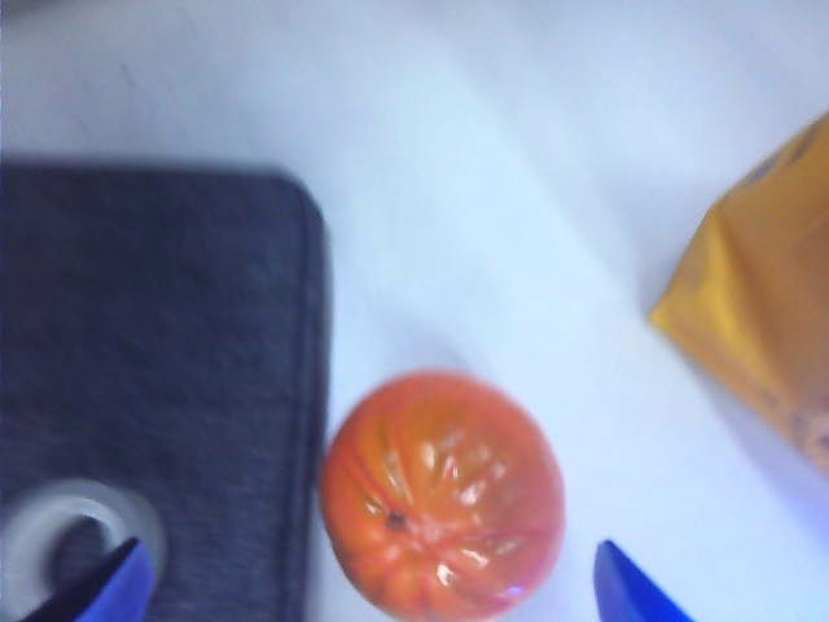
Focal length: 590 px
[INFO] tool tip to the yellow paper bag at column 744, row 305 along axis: 4 in
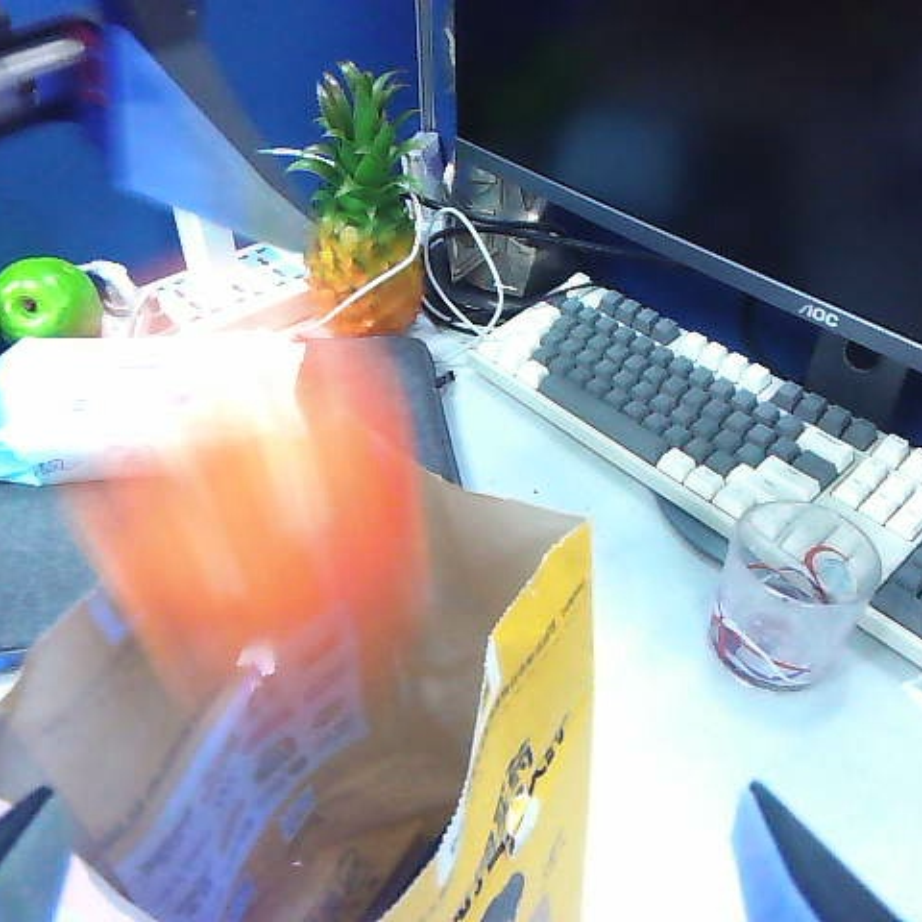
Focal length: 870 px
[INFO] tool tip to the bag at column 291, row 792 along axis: 6 in
